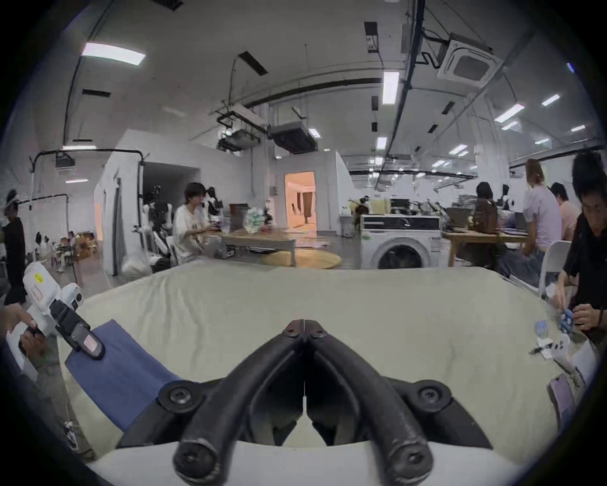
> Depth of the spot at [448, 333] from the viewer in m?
0.33 m
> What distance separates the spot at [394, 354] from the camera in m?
0.31 m
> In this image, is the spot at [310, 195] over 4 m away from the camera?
yes
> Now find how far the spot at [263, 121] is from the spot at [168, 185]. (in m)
3.48 m
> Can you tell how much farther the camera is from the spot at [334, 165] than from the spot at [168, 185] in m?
1.50 m
